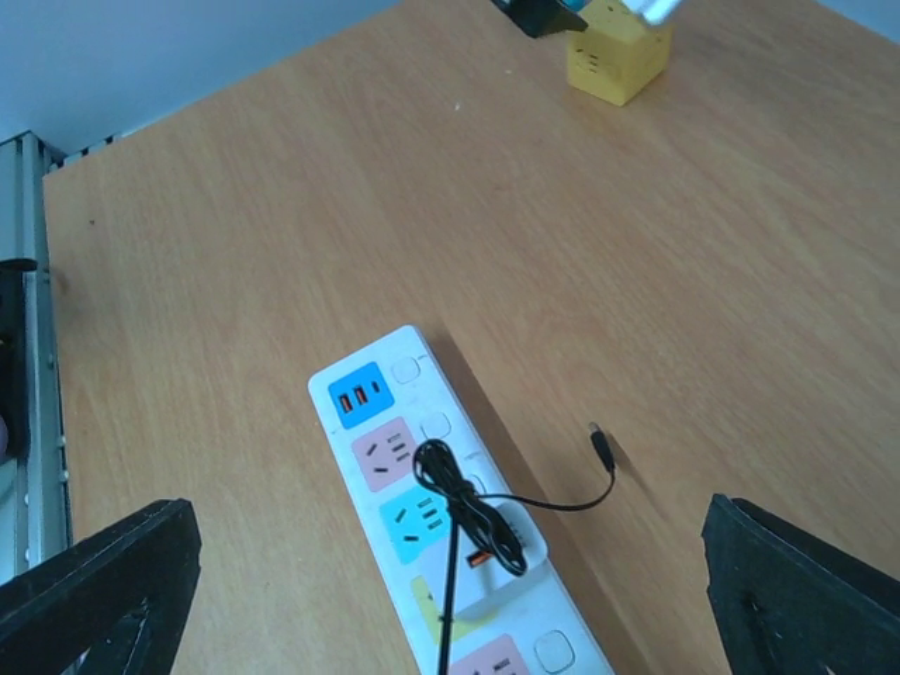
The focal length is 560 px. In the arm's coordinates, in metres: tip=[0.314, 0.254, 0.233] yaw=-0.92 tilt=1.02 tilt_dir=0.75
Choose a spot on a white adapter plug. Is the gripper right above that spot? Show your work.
White adapter plug: at (485, 587)
Going straight down, the gripper lands at: (518, 624)
Error right in the picture ~ -0.009 m
Error up in the picture ~ 0.009 m
Picture right, in the arm's axes = (cos(yaw), sin(yaw)) = (cos(-0.92), sin(-0.92)) = (0.606, -0.796)
Picture up, in the arm's axes = (-sin(yaw), cos(yaw)) = (0.796, 0.606)
Move = error right * picture right + error up * picture up = -0.009 * (0.606, -0.796) + 0.009 * (0.796, 0.606) = (0.002, 0.013) m
Goal = tip + move = (0.314, 0.254) + (0.002, 0.013) = (0.316, 0.267) m
Length of the move = sqrt(0.002**2 + 0.013**2) = 0.013 m
Lined up (within 0.02 m)? 0.013 < 0.02, so yes
